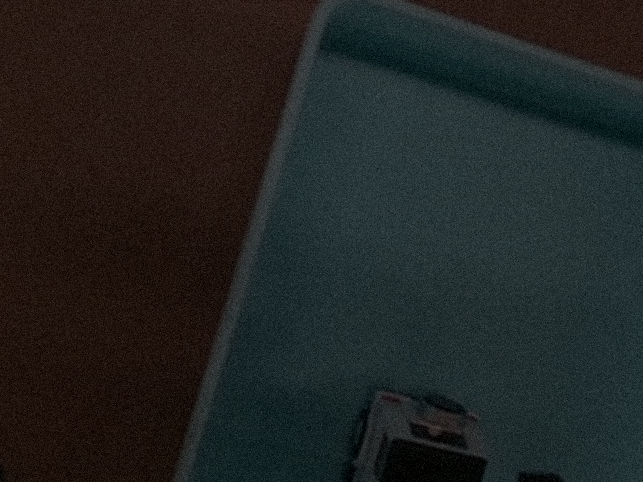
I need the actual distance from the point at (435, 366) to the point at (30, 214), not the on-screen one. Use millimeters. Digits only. 201
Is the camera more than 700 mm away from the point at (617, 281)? no
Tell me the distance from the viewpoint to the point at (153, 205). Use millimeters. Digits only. 395
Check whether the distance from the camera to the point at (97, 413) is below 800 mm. yes
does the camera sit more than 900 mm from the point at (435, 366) no
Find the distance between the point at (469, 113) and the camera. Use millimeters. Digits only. 398
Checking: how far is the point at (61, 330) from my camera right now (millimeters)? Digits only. 401
